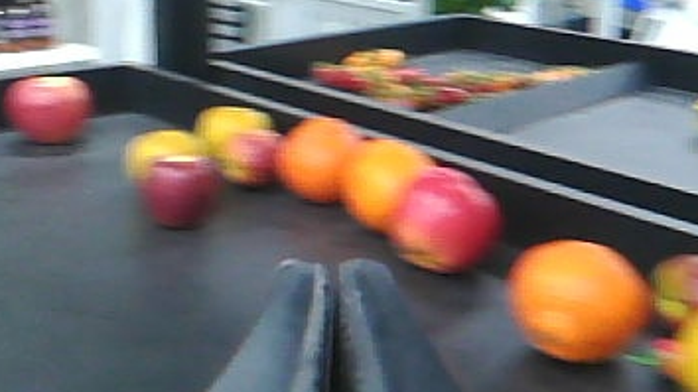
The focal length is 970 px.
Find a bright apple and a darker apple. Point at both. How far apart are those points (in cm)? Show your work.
Bright apple: pixel (446, 221), depth: about 85.2 cm
Darker apple: pixel (180, 186), depth: about 94.6 cm
Gap across the image: about 24.8 cm
Depth gap = 94.6 - 85.2 = 9.4 cm
Distance = sqrt(gap across the image^2 + depth gap^2) = sqrt(24.8^2 + 9.4^2) = 26.5 cm
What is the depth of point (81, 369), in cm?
69.6
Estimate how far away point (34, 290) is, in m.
0.822
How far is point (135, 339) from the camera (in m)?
0.741
